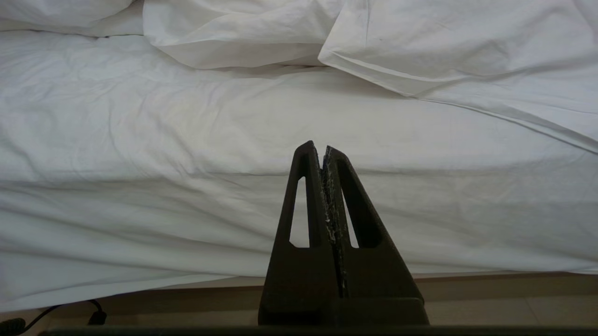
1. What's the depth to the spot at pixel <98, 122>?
approximately 38.6 cm
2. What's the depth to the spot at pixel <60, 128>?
approximately 38.3 cm
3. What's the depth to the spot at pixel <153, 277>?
approximately 48.1 cm
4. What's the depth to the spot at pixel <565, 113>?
approximately 36.5 cm
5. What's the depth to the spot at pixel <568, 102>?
approximately 37.5 cm
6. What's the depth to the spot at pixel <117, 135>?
approximately 37.7 cm
